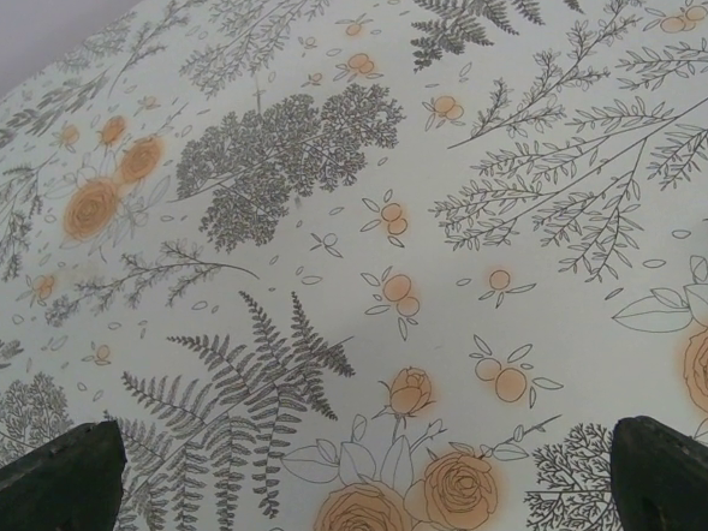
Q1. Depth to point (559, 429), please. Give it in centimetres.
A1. 18.5 cm

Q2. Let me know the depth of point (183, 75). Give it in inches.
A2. 12.7 in

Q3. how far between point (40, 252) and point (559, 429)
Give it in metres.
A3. 0.294 m

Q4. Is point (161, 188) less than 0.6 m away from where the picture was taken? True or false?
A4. True

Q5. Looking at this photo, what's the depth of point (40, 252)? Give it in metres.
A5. 0.306 m

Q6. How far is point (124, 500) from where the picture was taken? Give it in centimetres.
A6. 23.0 cm

